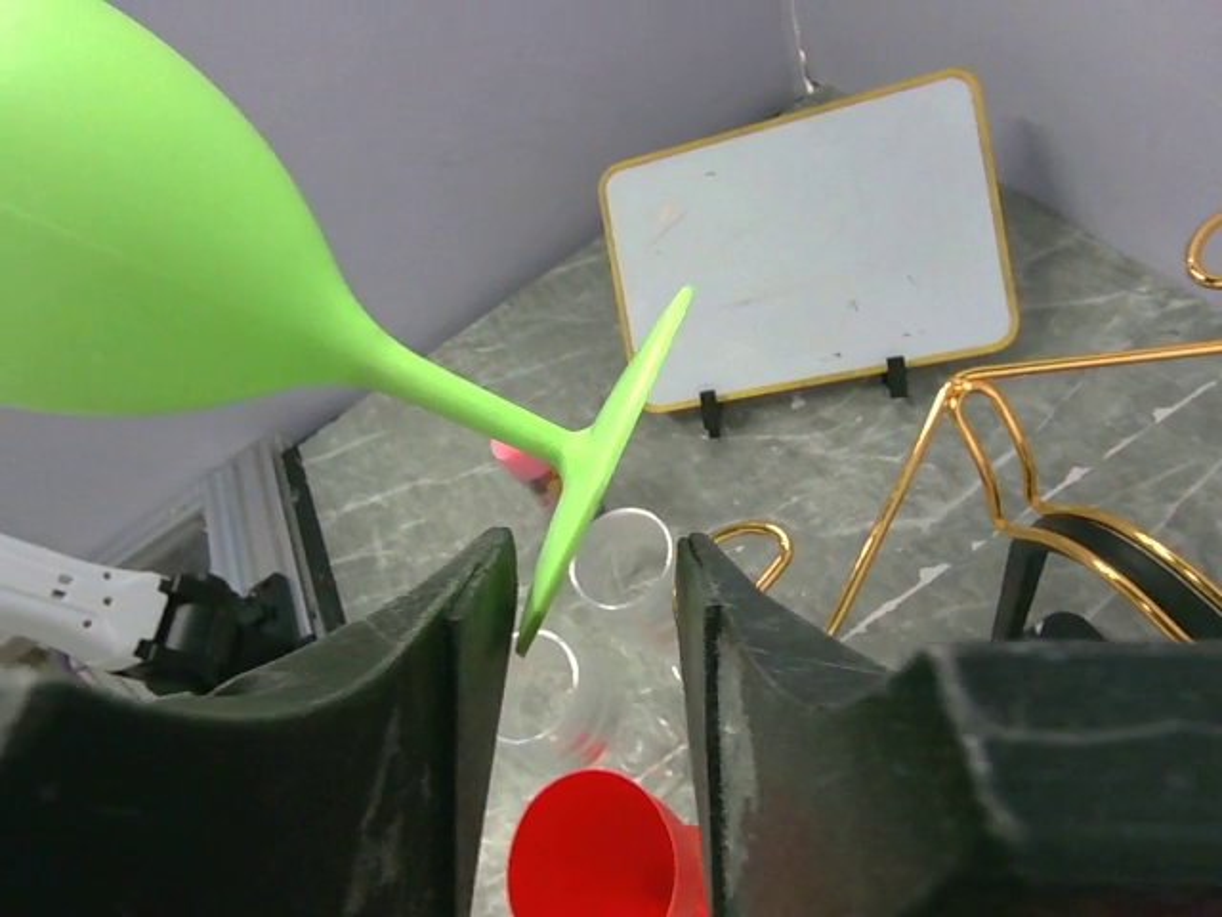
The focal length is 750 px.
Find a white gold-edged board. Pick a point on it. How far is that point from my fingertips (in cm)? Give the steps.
Where the fingertips would meet: pixel (609, 538), depth ~ 14.9 cm
White gold-edged board: pixel (814, 239), depth ~ 58.7 cm
Forward = object depth - fingertip depth = 58.7 - 14.9 = 43.8 cm
Right of the fingertips ~ 15.1 cm
Down from the fingertips ~ -18.4 cm
Straight-line distance = sqrt(forward**2 + right**2 + down**2) = sqrt(43.8**2 + 15.1**2 + (-18.4)**2) = 49.8 cm
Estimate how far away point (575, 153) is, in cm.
78.4
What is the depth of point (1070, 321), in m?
0.57
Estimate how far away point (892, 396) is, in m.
0.57
